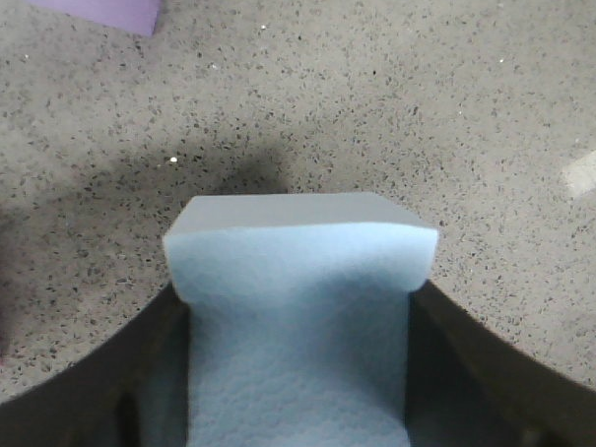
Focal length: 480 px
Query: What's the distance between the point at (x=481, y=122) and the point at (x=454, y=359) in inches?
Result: 9.1
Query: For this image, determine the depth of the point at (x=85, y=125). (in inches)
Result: 9.0
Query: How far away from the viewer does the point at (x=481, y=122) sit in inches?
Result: 11.3
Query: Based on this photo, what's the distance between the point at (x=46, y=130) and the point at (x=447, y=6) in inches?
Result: 9.1
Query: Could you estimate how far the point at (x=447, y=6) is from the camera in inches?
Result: 11.2
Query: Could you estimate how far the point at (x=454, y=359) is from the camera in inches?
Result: 3.4
